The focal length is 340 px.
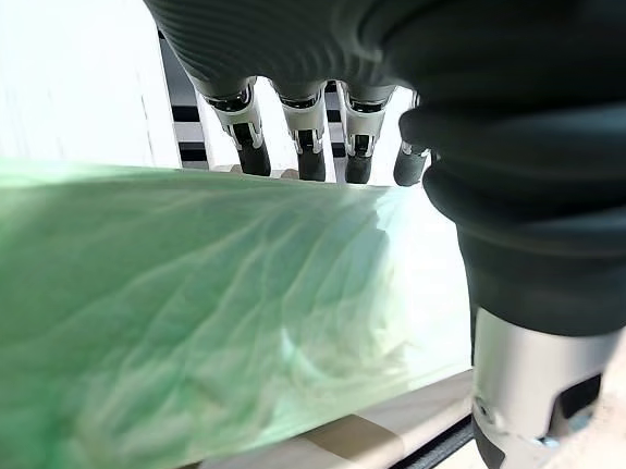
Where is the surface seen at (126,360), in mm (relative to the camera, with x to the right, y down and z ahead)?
(-43, 29, 80)

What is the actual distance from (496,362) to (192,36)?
3.57 inches

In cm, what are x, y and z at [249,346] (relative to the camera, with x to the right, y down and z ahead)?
(-1.7, 3.0, 9.1)

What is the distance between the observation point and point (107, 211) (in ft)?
0.27

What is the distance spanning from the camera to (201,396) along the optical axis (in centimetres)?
8.6

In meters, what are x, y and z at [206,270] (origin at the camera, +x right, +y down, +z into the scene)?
(-0.028, 0.010, 0.090)

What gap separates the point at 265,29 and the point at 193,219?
4.6 centimetres

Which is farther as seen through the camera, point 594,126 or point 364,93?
point 364,93

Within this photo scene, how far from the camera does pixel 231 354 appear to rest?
89 millimetres

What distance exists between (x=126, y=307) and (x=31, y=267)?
0.02 metres

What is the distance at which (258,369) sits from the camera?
91mm

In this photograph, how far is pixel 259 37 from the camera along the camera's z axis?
73 mm

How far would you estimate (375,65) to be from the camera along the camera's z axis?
0.239ft

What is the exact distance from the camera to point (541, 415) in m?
0.06

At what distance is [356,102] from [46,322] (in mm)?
106

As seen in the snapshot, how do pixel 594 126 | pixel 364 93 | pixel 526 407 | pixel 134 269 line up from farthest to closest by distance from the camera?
1. pixel 364 93
2. pixel 134 269
3. pixel 526 407
4. pixel 594 126

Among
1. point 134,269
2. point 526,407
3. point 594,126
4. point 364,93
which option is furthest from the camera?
point 364,93

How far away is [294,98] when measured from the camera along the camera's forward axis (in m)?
0.11

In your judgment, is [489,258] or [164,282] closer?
[489,258]

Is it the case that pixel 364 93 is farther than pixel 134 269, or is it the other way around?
pixel 364 93

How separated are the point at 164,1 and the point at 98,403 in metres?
0.08

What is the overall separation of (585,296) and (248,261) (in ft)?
0.24

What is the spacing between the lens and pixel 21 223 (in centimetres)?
7.4
